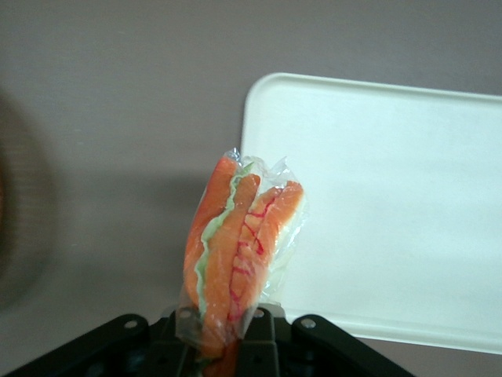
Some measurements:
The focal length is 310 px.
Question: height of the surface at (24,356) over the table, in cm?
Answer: 0.0 centimeters

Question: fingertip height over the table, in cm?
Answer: 16.4 centimeters

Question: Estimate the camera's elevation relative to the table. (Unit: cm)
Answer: 31.7 centimeters

